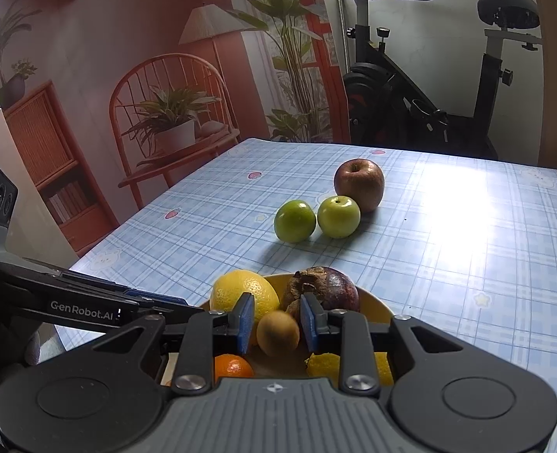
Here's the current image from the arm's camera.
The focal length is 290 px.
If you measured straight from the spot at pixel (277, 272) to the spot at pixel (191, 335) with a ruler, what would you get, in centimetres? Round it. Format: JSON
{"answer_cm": 22}
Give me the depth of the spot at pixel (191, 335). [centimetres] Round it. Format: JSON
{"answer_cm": 8}
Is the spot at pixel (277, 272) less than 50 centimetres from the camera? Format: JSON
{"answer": true}
